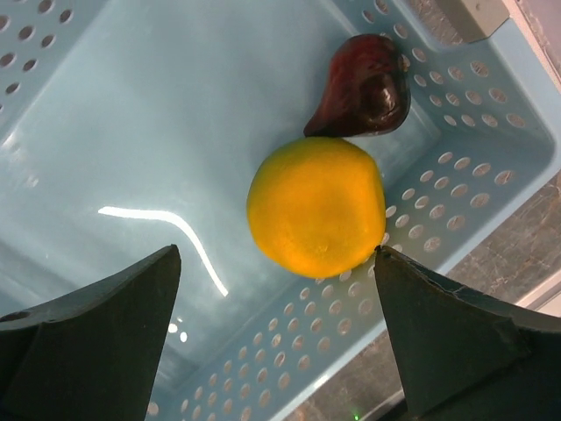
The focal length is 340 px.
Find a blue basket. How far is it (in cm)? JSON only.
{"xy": [145, 111], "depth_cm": 19.6}
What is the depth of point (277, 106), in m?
0.202
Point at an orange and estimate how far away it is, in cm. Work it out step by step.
Pixel: (316, 214)
Opposite edges: (316, 138), (316, 277)
Size in pixels = 277 - 138 = 139 px
True size ≈ 7.2 cm
Distance = focal length · true size / size in pixels = 340 · 7.2 / 139 = 17.6 cm
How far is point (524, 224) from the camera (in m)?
0.245
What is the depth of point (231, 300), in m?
0.238
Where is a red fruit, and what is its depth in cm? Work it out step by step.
Pixel: (366, 96)
Opposite edges: (357, 36), (357, 134)
Size in pixels = 134 - 36 = 98 px
True size ≈ 4.6 cm
Distance = focal length · true size / size in pixels = 340 · 4.6 / 98 = 16.0 cm
